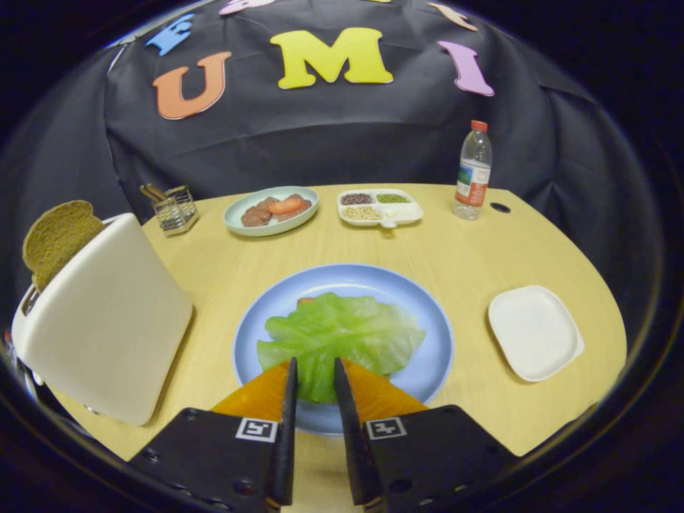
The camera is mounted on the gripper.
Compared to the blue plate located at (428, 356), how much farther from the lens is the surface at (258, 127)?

Approx. 39.0 centimeters

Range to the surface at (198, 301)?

Approx. 26.1 centimeters

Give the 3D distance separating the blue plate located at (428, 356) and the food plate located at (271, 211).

Approx. 41.2 centimeters

